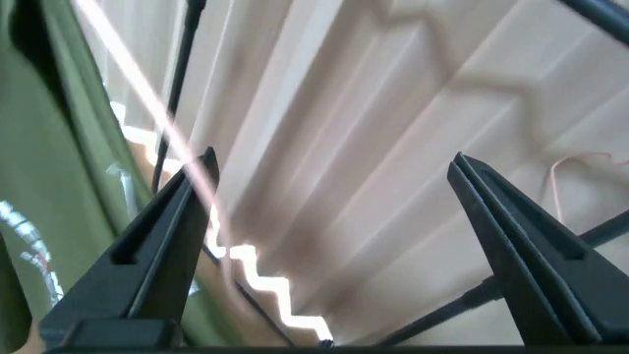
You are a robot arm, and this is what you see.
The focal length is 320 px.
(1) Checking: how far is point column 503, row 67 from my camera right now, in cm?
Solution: 49.9 cm.
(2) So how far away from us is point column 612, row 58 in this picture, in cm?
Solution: The camera is 43.5 cm from point column 612, row 58.
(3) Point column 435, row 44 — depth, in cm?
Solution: Its depth is about 53.4 cm.
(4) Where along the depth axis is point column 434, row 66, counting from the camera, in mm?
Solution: The depth is 548 mm.
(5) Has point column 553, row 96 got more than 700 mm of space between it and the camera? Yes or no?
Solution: No.
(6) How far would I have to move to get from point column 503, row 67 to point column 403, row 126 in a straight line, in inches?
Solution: The distance is about 7.6 in.
